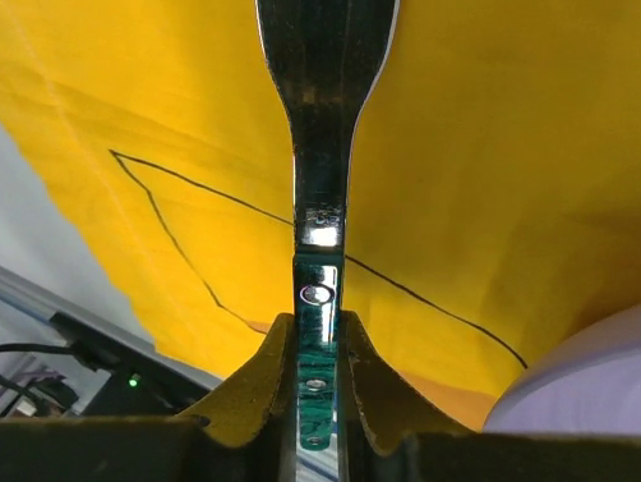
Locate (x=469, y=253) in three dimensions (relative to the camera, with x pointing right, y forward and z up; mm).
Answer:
(35, 118, -3)

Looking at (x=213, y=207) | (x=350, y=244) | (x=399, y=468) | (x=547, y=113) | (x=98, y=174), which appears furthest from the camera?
(x=98, y=174)

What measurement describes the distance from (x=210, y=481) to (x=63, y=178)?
198 mm

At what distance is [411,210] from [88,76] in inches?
3.81

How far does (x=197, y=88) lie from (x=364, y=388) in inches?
3.18

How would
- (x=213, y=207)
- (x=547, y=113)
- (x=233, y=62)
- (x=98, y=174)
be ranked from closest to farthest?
(x=547, y=113), (x=233, y=62), (x=213, y=207), (x=98, y=174)

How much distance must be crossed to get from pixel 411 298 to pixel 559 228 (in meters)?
0.054

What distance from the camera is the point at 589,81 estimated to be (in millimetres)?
75

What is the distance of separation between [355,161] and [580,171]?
0.153 ft

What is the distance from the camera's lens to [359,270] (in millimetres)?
147

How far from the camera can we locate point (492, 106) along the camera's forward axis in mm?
86

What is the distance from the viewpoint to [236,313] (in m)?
0.221

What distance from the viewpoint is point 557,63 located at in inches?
2.97

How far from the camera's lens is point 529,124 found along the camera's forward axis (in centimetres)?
8.5

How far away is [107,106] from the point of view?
147 mm

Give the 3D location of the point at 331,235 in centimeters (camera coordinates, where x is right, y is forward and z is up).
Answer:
(0.2, 11.0, 0.1)

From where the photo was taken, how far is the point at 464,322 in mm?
141

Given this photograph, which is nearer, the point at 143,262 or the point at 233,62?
the point at 233,62

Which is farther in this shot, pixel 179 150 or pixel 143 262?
pixel 143 262

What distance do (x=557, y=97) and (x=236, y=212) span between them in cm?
10.1

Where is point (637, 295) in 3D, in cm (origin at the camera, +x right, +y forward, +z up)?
(6.6, 10.2, -1.1)

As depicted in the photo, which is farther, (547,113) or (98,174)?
(98,174)

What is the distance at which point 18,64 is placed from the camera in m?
0.154
